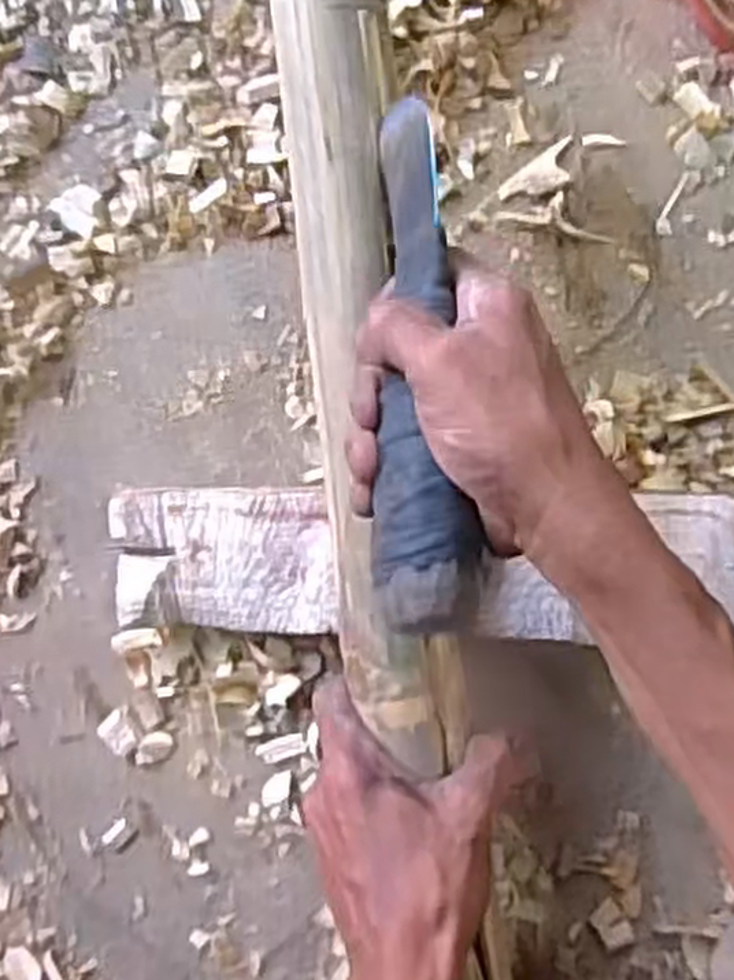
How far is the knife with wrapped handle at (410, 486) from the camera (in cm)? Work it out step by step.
Opposite edges: (424, 103), (421, 637)
Physical size ≈ 19.3 cm
Size in the image = √((424 - 421)² + (637 - 103)²) = 534 px
Focal length ≈ 1060 px
Depth = focal length × physical size / size in the image = 1060 × 19.3 / 534 = 38.3 cm
